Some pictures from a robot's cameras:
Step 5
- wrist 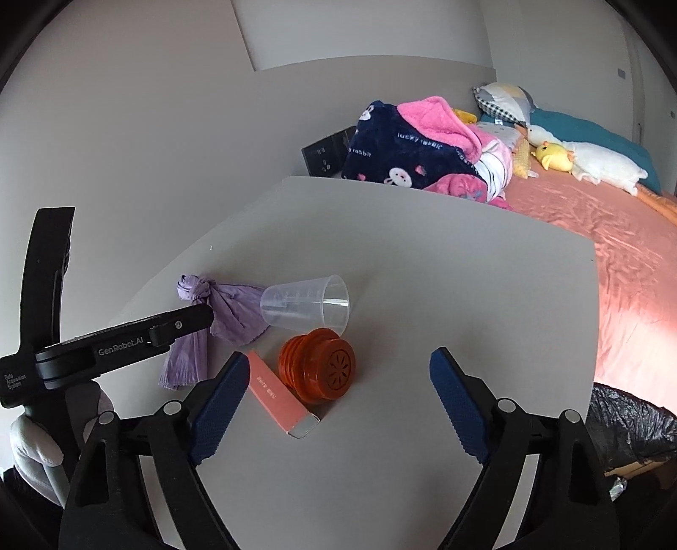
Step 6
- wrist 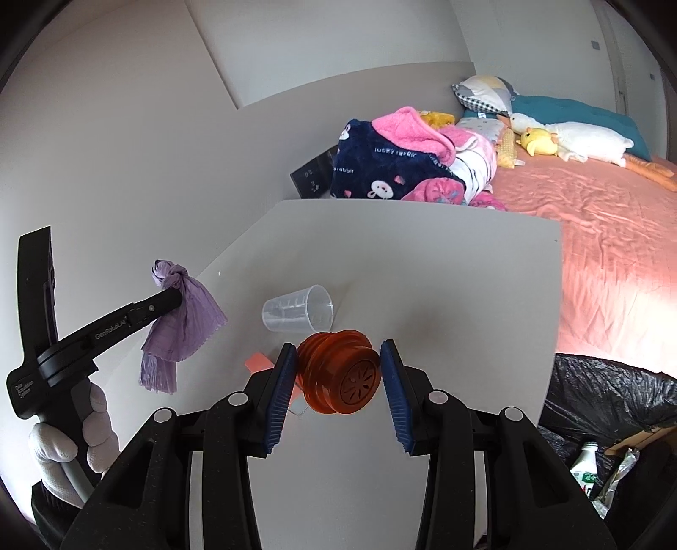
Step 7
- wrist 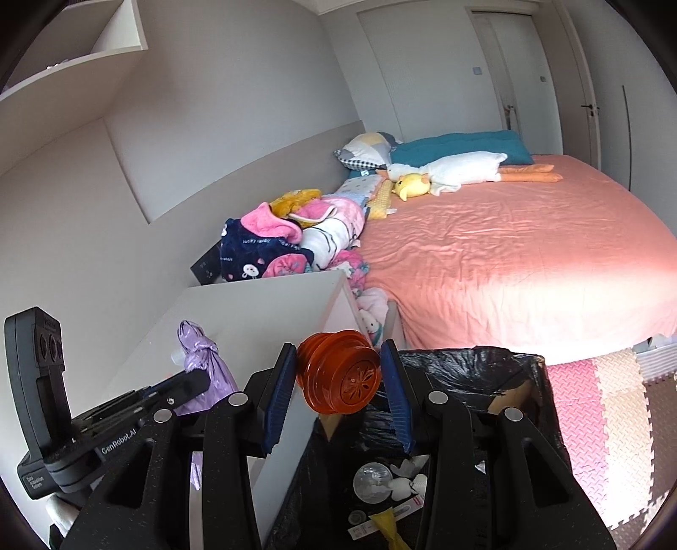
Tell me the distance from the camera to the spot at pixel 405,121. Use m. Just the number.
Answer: 2.319
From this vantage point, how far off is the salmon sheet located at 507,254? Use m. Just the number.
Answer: 0.756
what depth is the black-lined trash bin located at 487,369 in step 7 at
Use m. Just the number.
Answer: 0.319
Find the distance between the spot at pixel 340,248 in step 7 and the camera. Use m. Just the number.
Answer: 0.909
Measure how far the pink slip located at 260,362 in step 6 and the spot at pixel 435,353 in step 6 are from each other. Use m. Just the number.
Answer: 0.141
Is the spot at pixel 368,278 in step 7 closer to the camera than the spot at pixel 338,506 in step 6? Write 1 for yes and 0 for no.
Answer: 0
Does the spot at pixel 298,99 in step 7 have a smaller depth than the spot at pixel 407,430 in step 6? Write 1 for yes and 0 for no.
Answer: 0
